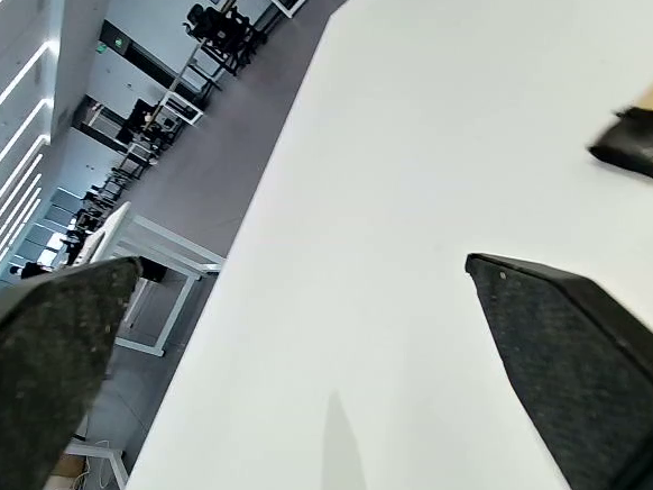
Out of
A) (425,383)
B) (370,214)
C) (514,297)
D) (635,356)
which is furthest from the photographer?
(370,214)

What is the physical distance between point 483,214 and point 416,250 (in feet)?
0.134

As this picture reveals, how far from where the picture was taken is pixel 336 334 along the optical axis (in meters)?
0.215

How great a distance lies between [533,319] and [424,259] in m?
0.123

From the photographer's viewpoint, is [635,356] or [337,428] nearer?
[635,356]

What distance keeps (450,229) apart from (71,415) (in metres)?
0.178

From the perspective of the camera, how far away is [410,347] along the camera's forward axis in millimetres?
168

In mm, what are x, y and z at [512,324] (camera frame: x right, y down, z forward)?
(43, 18, 78)

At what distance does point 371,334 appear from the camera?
19.3cm

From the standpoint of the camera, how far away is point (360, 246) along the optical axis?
0.242m

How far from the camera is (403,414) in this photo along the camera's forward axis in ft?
0.496

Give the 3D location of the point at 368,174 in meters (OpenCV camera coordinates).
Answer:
(0.035, -0.058, 0.285)

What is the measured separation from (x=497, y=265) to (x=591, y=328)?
0.029 m

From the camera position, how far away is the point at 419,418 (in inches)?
5.68

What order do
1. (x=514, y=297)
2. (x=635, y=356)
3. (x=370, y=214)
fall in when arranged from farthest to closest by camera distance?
1. (x=370, y=214)
2. (x=514, y=297)
3. (x=635, y=356)

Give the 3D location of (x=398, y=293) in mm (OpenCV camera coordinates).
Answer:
(41, 28, 193)

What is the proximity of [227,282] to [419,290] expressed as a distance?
0.288 metres

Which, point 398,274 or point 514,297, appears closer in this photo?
point 514,297

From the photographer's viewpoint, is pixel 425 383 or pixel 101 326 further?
pixel 425 383

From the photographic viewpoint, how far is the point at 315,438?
0.182 metres

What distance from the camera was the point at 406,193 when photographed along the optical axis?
23.4cm

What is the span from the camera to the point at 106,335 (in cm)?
8.1
